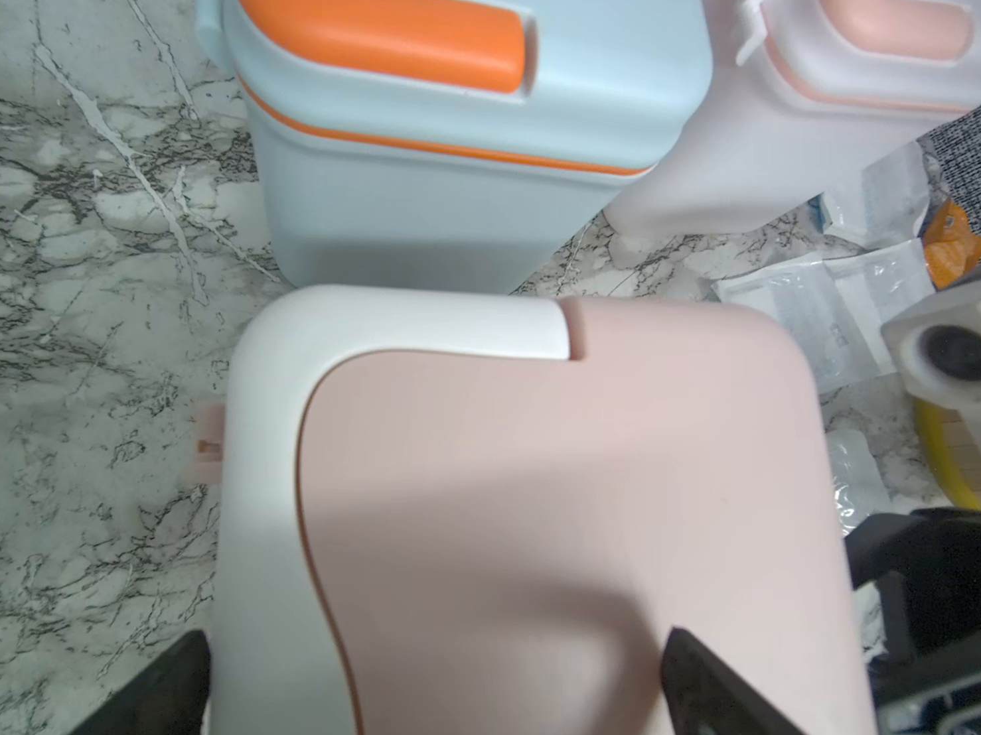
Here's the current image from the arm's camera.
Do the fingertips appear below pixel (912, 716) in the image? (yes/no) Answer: no
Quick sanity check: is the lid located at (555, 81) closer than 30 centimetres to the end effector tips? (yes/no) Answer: yes
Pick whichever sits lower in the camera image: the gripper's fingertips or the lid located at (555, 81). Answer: the gripper's fingertips
